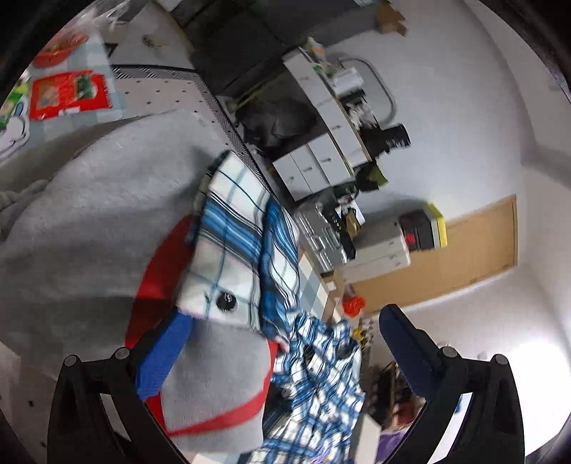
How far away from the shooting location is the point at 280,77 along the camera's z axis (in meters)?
1.10

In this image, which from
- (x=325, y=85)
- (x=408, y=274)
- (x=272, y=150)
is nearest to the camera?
(x=325, y=85)

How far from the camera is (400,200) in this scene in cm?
164.1

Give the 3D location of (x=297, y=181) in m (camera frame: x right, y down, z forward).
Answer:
(0.085, -0.363, 1.300)

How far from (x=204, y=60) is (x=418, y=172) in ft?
6.13

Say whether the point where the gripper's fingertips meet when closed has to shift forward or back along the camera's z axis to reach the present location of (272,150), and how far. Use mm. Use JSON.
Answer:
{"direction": "forward", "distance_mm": 1252}

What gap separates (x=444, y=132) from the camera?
4.032ft

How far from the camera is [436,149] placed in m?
1.32

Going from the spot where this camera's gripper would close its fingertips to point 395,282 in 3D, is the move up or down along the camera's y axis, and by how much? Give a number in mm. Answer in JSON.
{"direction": "down", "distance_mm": 395}

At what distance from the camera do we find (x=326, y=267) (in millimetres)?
1477

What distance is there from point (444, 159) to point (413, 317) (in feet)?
5.20

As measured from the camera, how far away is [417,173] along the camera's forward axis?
148.4 centimetres

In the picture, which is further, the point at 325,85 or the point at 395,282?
the point at 395,282

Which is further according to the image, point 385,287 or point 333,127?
point 385,287

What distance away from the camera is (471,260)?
64.26 inches

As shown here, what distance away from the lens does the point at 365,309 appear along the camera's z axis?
2339mm

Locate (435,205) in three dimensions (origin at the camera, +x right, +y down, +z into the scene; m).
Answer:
(1.319, -0.314, 1.545)

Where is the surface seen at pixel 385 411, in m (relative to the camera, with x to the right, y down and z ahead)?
(0.786, 1.295, 1.164)

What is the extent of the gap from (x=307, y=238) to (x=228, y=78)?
48.60 inches

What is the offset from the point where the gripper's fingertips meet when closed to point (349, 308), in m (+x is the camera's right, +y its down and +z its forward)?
(0.620, 0.581, 1.779)

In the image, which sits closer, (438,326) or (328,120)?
(328,120)

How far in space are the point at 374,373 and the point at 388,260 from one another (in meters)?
1.04

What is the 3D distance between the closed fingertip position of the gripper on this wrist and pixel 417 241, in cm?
164.4

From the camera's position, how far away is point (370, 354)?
1.82 m

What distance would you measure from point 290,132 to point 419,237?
117.8cm

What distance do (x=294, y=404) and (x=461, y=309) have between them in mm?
2163

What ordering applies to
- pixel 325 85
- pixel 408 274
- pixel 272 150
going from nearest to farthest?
pixel 325 85, pixel 272 150, pixel 408 274
